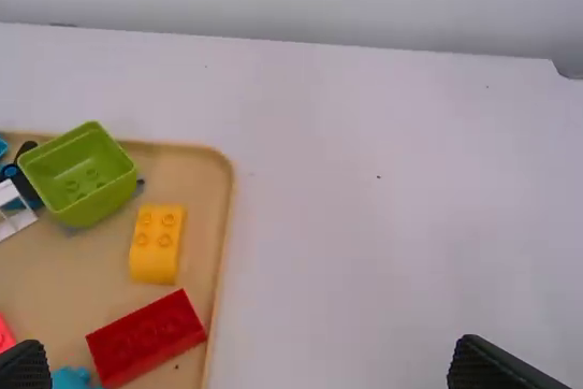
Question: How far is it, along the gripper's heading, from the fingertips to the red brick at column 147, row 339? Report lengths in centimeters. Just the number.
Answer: 12.0

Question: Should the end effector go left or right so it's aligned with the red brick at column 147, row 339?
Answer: left

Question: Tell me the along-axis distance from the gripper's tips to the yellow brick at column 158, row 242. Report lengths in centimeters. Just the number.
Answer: 17.9

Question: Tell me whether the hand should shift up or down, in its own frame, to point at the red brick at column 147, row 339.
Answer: down

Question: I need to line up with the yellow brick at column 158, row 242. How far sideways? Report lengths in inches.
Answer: 2.5 to the left

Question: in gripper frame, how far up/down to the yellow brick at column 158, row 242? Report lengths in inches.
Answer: 2.9 down

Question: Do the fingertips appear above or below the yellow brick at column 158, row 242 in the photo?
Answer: below

